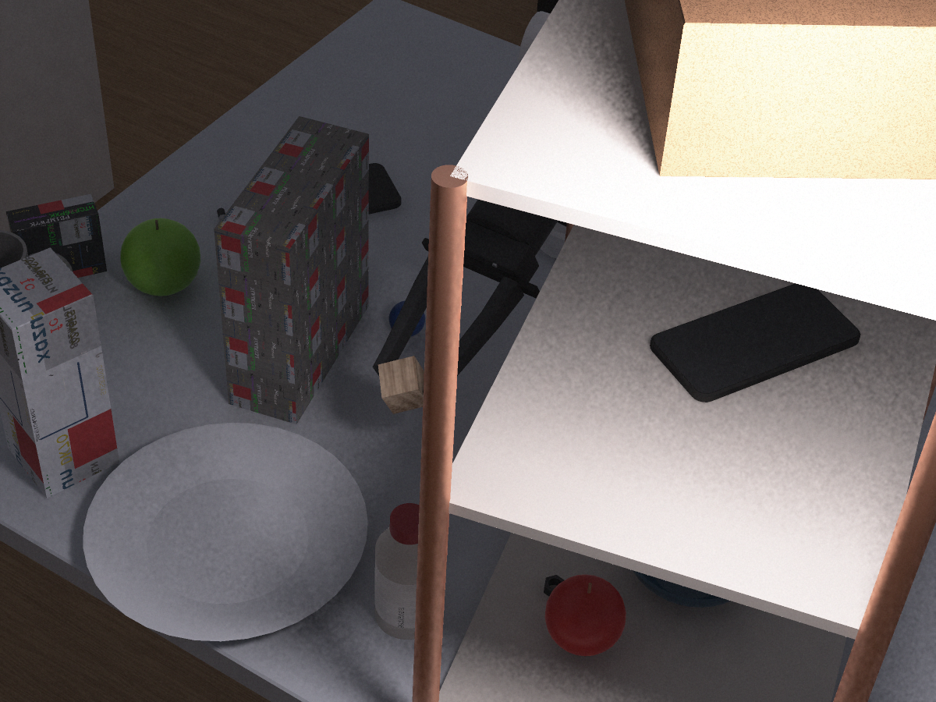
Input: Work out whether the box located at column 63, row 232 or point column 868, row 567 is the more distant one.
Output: the box located at column 63, row 232
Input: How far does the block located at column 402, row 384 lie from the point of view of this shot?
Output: 129 centimeters
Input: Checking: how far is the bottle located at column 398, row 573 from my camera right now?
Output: 122 centimeters
